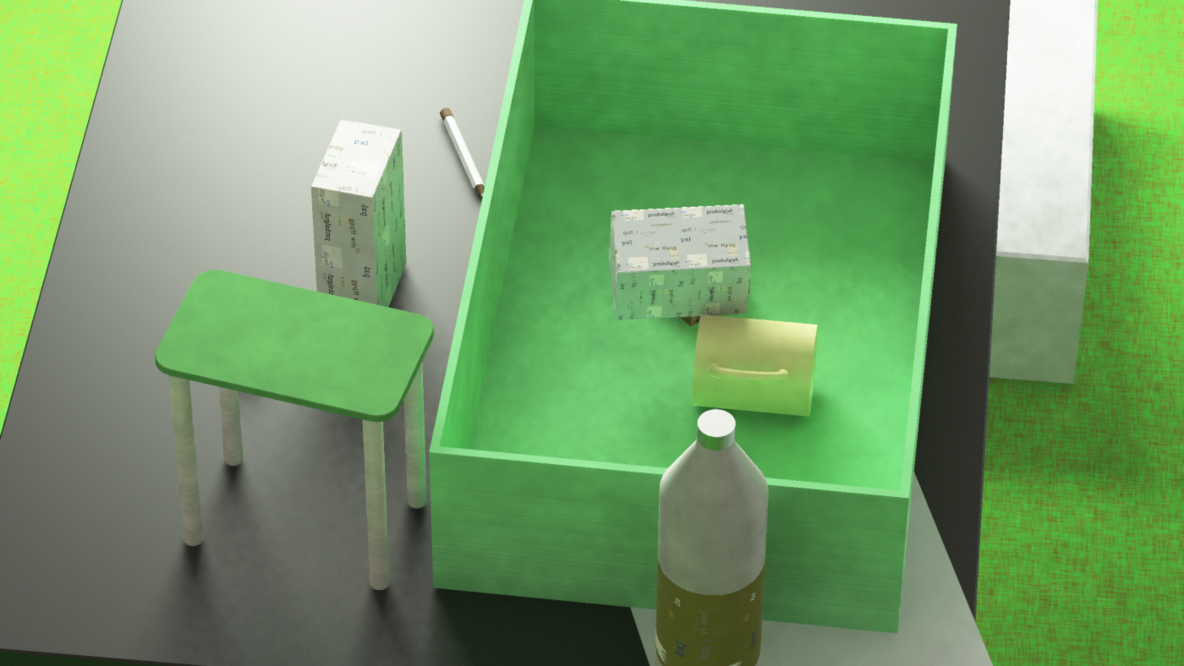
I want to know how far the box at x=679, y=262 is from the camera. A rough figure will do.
3.8 m
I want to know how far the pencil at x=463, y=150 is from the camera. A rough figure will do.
4.1 m
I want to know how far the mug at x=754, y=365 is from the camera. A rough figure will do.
3.8 m
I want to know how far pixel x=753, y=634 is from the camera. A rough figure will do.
3.6 m
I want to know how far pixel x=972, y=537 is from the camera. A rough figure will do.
3.8 m
